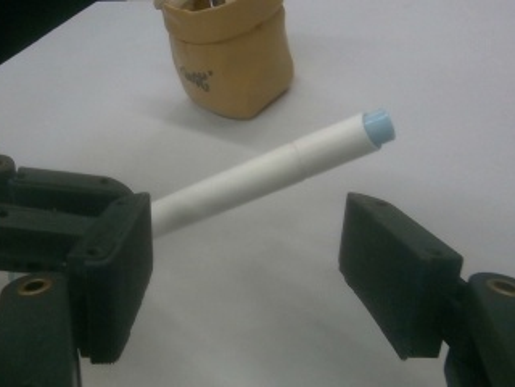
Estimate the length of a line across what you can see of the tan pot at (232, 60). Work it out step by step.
Actual span ≈ 7.7 cm
Edge pixels: (174, 59), (290, 59)
Span in pixels = 290 − 174 = 116 px
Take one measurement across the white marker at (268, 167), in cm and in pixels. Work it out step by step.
Actual span ≈ 1.2 cm
Edge pixels: (263, 154), (276, 189)
Span in pixels = √((276 − 263)² + (189 − 154)²) = 37 px
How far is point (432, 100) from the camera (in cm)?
20.6
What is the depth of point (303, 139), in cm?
11.0
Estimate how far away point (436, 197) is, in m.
0.16
